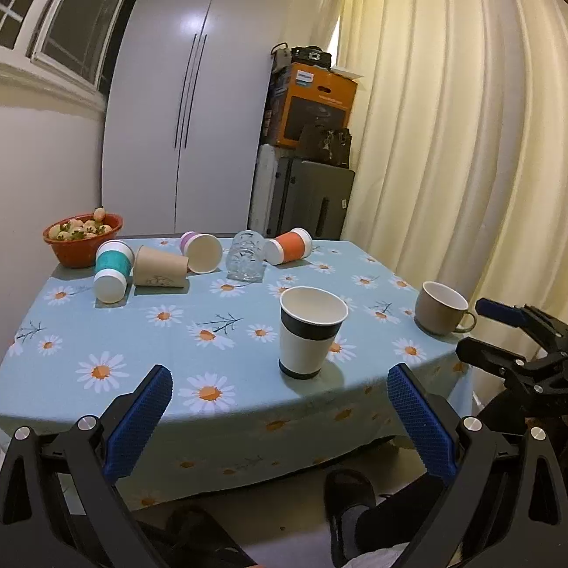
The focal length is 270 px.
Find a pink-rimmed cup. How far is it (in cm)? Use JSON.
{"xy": [202, 252], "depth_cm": 47.8}
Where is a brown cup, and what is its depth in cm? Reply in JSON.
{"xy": [160, 272], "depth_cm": 39.9}
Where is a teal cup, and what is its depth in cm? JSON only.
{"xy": [113, 271], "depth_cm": 34.6}
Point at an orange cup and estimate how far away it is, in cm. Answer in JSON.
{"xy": [289, 246], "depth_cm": 56.3}
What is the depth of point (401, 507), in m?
0.290
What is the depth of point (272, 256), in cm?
57.1
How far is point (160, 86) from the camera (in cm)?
114.0
